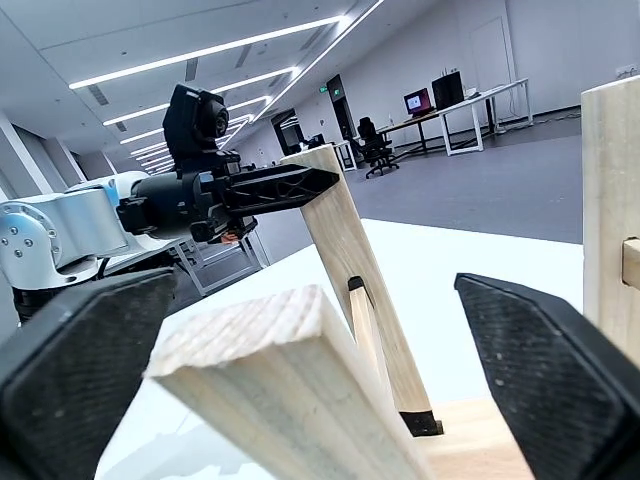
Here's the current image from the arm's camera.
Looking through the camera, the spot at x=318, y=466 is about 2.5 in away.
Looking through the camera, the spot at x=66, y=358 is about 2.3 in away.
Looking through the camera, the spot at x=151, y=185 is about 9.1 in away.
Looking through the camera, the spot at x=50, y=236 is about 9.7 in away.
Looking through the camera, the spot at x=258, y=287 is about 26.7 in away.
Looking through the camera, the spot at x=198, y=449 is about 13.6 in away.
